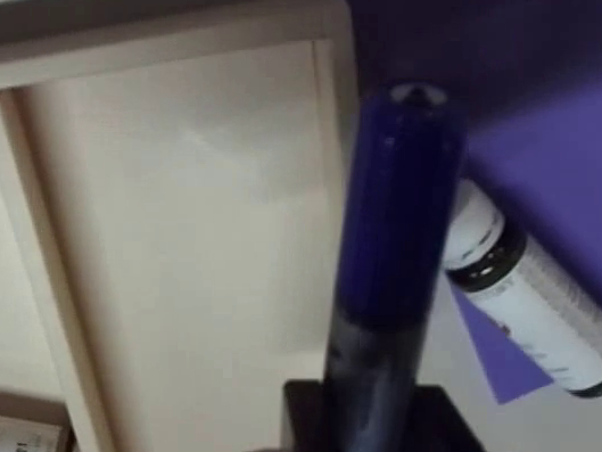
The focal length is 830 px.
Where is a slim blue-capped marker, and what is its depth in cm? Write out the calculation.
Position in the image: (409, 138)
Edges: (335, 293), (430, 310)
Span in the image = √((430 - 335)² + (310 - 293)²) = 97 px
Actual span ≈ 1.7 cm
Depth = focal length × actual span / span in the image = 830 × 1.7 / 97 = 14.5 cm
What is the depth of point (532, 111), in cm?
22.7
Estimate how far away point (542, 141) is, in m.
0.231
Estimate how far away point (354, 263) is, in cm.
14.9
